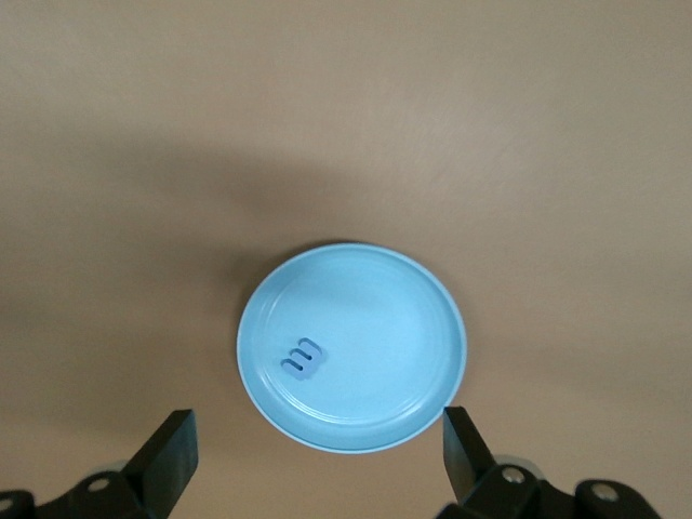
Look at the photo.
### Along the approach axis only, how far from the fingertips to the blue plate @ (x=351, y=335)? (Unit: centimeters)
Something like 20.8 cm.

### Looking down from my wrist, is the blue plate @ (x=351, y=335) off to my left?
No

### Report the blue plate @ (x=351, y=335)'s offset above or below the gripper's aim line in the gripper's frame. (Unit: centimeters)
Shift 3.1 cm down.

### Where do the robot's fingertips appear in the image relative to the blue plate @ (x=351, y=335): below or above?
The robot's fingertips appear below the blue plate @ (x=351, y=335) in the image.

